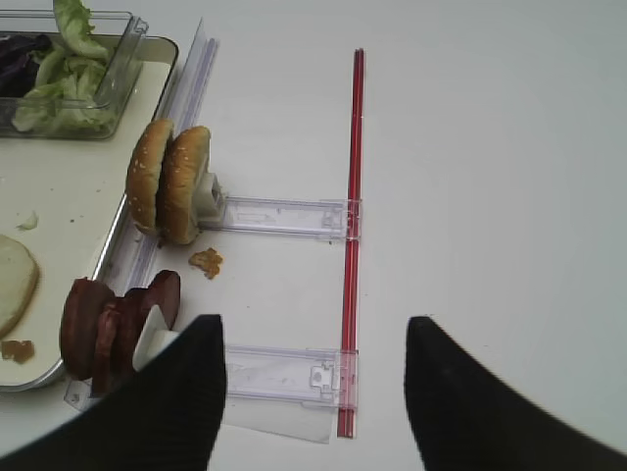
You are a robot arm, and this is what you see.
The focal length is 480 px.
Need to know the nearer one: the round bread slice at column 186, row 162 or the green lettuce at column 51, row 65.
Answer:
the round bread slice
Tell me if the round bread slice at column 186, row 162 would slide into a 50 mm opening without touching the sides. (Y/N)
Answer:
Y
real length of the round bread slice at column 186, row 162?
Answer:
85 mm
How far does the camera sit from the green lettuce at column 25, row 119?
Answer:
429 mm
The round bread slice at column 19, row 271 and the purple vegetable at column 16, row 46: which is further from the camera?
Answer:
the purple vegetable
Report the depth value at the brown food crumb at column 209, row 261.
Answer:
377 mm
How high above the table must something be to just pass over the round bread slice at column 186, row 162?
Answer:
79 mm
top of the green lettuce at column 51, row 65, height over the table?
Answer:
41 mm
